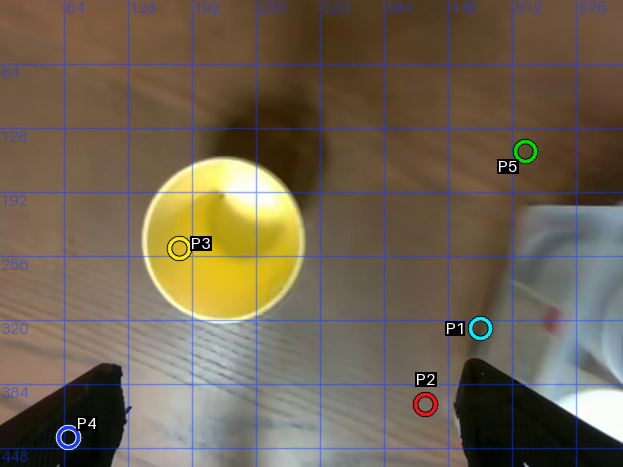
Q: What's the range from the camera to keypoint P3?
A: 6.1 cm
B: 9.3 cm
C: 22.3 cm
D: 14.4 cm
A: C: 22.3 cm
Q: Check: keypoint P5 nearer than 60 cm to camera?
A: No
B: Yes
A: B: Yes
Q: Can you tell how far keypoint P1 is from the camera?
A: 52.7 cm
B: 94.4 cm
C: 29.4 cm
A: C: 29.4 cm
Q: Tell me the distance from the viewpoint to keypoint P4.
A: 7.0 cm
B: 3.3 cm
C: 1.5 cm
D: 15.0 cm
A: A: 7.0 cm
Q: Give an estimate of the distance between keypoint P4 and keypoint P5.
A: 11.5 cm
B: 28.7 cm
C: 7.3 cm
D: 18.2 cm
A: B: 28.7 cm
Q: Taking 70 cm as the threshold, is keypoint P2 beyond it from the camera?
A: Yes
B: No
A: B: No
